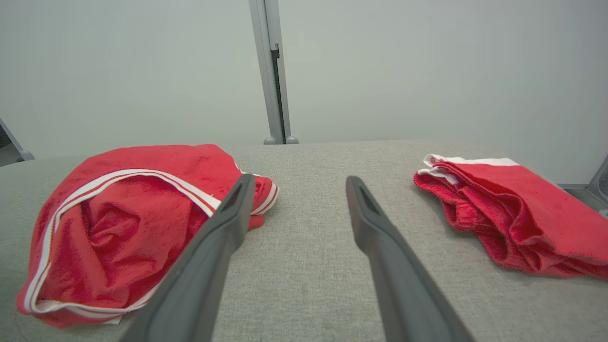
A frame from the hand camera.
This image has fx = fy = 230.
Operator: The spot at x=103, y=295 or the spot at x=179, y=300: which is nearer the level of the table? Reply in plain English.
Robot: Of the spot at x=103, y=295 and the spot at x=179, y=300, the spot at x=103, y=295 is lower.
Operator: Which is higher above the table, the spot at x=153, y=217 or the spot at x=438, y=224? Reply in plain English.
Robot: Of the spot at x=153, y=217 and the spot at x=438, y=224, the spot at x=153, y=217 is higher.
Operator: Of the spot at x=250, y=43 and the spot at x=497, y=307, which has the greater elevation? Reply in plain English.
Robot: The one that's higher is the spot at x=250, y=43.
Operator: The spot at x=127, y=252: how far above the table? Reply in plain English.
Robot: Measured up from the table, the spot at x=127, y=252 is at 4.4 centimeters.
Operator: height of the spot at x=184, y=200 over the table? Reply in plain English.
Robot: The spot at x=184, y=200 is 5.4 centimeters above the table.
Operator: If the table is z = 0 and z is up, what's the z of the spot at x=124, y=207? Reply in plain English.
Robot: Measured up from the table, the spot at x=124, y=207 is at 6.8 centimeters.
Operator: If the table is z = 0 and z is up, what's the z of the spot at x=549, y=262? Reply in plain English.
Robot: Relative to the table, the height of the spot at x=549, y=262 is 2.3 centimeters.
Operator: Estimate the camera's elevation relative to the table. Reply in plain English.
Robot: The lens's height over the table is 18.5 centimeters.
